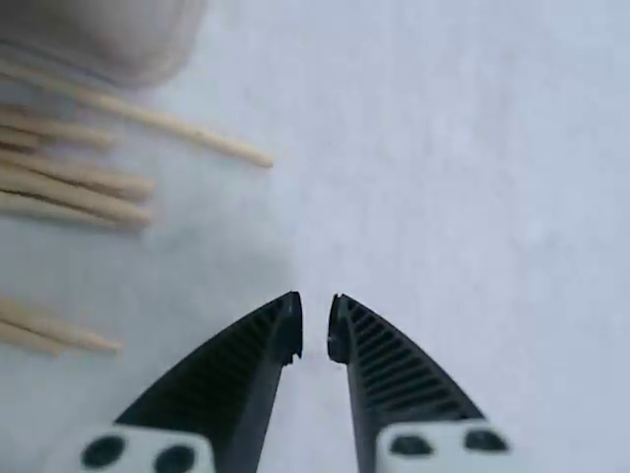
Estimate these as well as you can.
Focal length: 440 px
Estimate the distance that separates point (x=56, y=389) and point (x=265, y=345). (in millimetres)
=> 93 millimetres
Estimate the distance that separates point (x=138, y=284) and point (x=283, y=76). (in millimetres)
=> 93 millimetres
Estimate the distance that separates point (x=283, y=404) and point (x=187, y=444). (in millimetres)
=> 96 millimetres
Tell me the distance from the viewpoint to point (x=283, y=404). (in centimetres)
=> 16.7 centimetres
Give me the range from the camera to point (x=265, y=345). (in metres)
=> 0.109 metres
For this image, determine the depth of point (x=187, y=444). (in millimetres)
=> 75 millimetres
